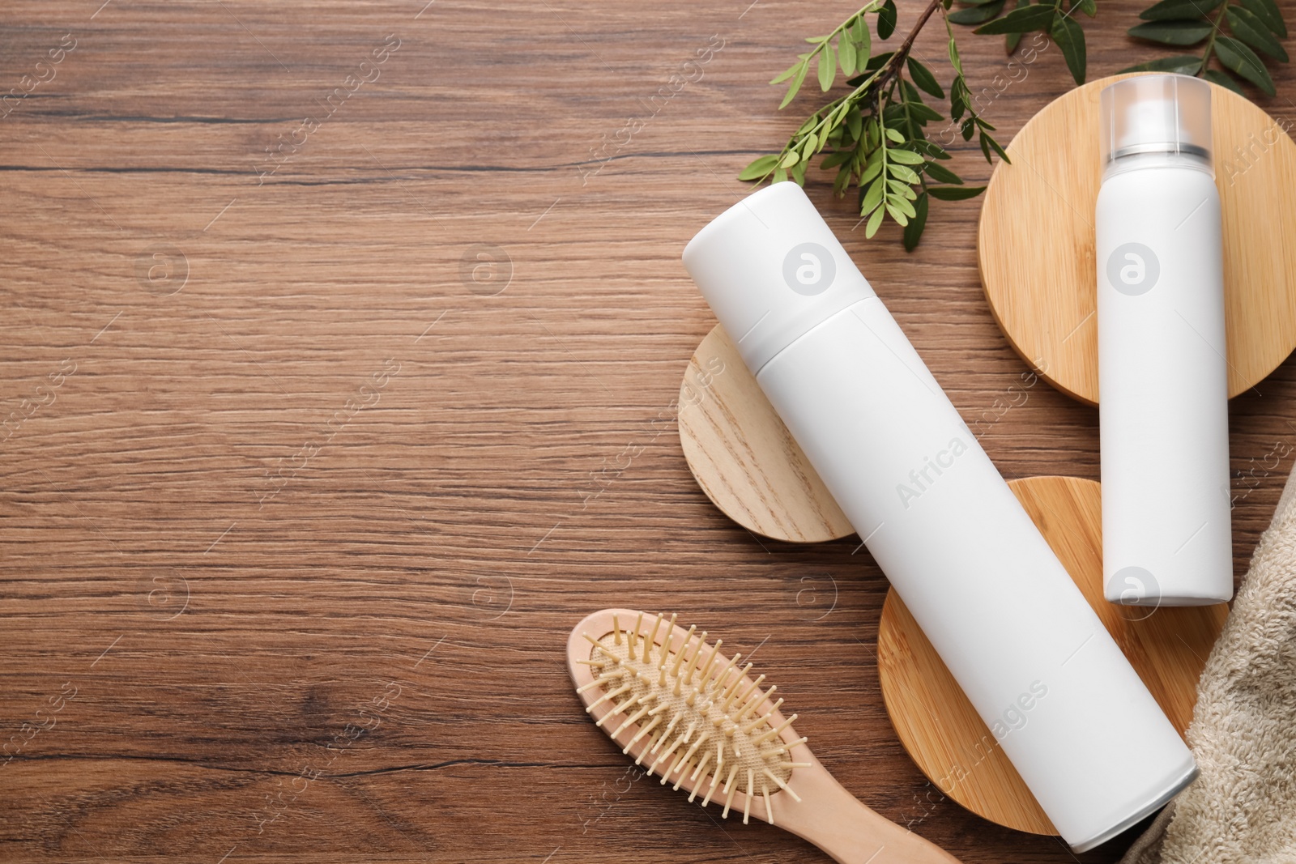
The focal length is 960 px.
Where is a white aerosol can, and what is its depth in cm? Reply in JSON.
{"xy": [939, 520], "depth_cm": 29.6}
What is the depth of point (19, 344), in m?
0.35
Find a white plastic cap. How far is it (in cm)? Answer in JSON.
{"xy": [773, 271], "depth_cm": 29.5}
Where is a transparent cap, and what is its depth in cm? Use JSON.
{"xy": [1155, 117], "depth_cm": 30.4}
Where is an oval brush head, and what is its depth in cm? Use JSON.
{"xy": [690, 712], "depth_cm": 30.9}
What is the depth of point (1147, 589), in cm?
29.9
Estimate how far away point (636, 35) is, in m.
0.35
